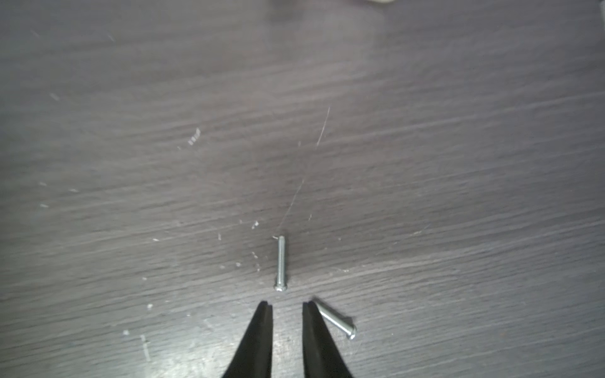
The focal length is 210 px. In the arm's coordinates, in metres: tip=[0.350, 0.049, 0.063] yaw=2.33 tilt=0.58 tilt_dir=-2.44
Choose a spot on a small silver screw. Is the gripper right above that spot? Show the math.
Small silver screw: pixel (280, 286)
Going straight down, the gripper lands at: (293, 278)
Gap right in the picture ≈ -0.008 m
Gap up in the picture ≈ -0.004 m
Picture right, in the arm's axes = (cos(yaw), sin(yaw)) = (cos(2.33), sin(2.33)) = (-0.688, 0.725)
Picture up, in the arm's axes = (-sin(yaw), cos(yaw)) = (-0.725, -0.688)
Move = gap right · picture right + gap up · picture up = -0.008 · (-0.688, 0.725) + (-0.004) · (-0.725, -0.688) = (0.008, -0.003) m
Goal = tip + move = (0.350, 0.049) + (0.008, -0.003) = (0.358, 0.046) m
Length of the move = √(0.008² + (-0.003)²) = 0.009 m
Lined up (within 0.02 m)? 0.009 < 0.02, so yes
